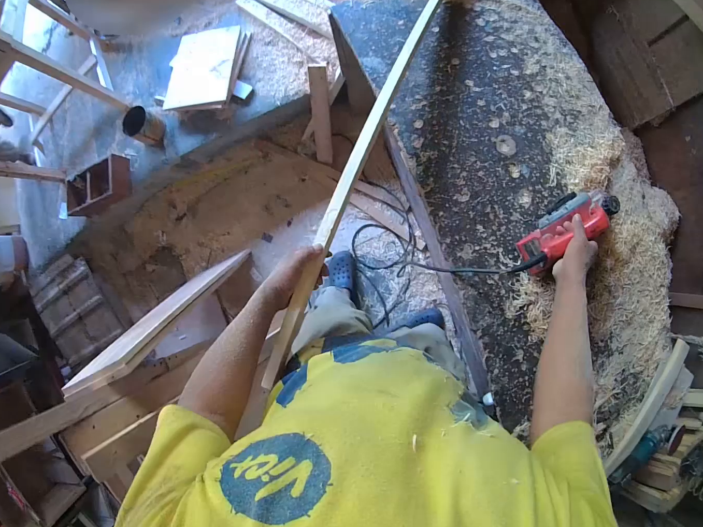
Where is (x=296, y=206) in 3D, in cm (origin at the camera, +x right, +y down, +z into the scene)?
(-24.4, -25.4, 139.4)

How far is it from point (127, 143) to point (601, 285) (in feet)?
5.50

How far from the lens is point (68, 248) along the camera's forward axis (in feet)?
3.91

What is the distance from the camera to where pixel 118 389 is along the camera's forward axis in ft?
1.54

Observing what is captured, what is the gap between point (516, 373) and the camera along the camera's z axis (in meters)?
0.61

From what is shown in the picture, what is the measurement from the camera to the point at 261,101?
41.43 inches

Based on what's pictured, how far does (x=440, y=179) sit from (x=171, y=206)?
4.287 ft

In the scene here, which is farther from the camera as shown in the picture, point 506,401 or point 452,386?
point 506,401

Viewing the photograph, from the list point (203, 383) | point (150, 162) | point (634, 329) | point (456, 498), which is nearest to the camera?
point (456, 498)

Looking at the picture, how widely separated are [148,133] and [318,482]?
1331 millimetres

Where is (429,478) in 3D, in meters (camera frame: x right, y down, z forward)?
(0.054, 0.153, 0.183)

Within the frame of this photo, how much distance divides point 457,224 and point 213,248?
1201 mm

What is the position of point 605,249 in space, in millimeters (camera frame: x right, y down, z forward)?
(585, -29, 561)

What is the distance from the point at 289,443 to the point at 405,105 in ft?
2.16

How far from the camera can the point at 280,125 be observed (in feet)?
4.12

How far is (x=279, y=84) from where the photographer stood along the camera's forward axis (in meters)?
1.04

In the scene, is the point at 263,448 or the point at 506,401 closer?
the point at 263,448

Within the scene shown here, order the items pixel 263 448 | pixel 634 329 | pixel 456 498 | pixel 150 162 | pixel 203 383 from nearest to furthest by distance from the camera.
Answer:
1. pixel 456 498
2. pixel 263 448
3. pixel 203 383
4. pixel 634 329
5. pixel 150 162

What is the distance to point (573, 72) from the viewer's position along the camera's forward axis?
577 mm

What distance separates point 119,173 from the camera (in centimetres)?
106.2

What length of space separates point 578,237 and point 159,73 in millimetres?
1601

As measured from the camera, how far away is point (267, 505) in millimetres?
146

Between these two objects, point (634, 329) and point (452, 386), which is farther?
point (634, 329)
